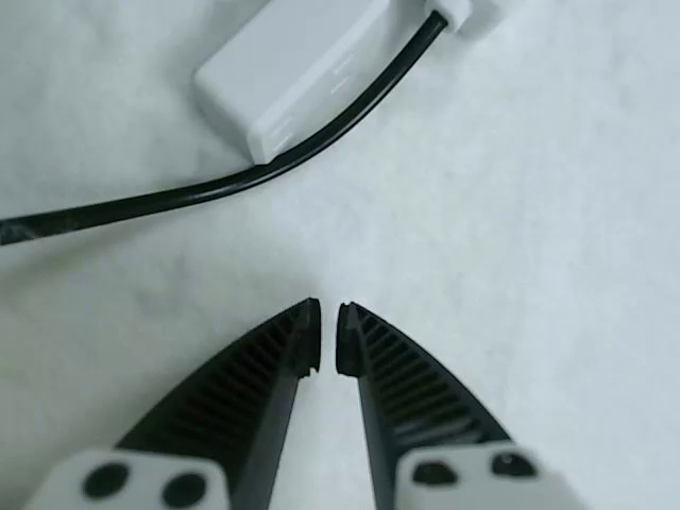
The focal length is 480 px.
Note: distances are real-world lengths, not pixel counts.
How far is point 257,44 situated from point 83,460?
0.12 m

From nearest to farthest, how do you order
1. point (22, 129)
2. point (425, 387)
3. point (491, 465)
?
point (491, 465)
point (425, 387)
point (22, 129)

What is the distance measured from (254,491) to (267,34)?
123 mm

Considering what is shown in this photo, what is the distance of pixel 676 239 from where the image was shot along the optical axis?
0.18 meters

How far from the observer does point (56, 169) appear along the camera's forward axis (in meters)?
0.15

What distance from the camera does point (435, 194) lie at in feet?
0.56

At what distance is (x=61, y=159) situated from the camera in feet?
0.49

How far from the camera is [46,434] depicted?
14.4 cm

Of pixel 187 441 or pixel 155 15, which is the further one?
pixel 155 15

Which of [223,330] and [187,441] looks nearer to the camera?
[187,441]

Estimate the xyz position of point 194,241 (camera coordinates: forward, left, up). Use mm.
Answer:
(153, 44, 3)

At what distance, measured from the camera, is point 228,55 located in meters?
0.14

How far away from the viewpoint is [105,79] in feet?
0.50

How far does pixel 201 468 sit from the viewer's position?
74 millimetres

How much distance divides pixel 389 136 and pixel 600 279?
9.5cm

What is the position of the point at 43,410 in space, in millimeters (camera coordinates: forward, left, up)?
(144, 87, -47)

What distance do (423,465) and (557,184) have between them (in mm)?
132

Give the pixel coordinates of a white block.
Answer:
(292, 66)

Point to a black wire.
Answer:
(319, 145)
